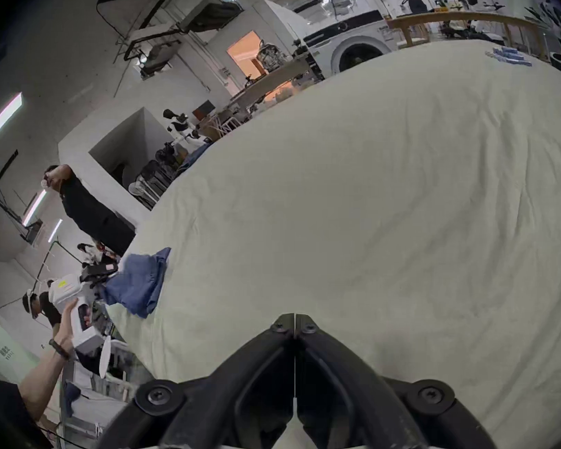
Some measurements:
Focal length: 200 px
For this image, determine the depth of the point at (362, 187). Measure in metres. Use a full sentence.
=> Measured from the camera, the point at (362, 187) is 0.210 metres away.
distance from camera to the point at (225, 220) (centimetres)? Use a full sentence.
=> The point at (225, 220) appears at a camera distance of 36.1 centimetres.
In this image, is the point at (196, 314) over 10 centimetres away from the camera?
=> Yes
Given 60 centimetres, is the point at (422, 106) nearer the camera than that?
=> Yes
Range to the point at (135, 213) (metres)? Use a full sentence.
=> The camera is separated from the point at (135, 213) by 3.658 metres.
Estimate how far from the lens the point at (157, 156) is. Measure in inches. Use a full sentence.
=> Measured from the camera, the point at (157, 156) is 176.3 inches away.
